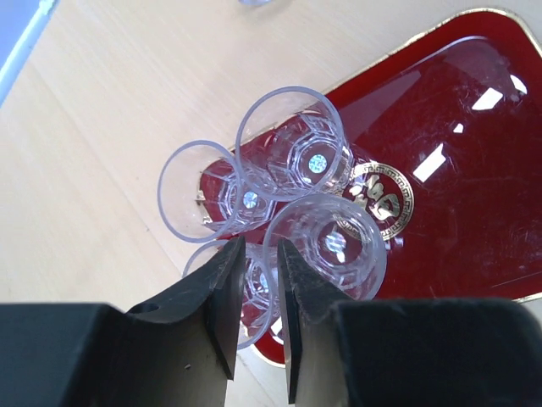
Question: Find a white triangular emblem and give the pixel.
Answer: This image doesn't seem to have a white triangular emblem in it.

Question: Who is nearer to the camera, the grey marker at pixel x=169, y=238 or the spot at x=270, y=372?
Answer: I can't find the grey marker in this picture.

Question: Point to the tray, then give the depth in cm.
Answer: x=474, y=170, 21 centimetres

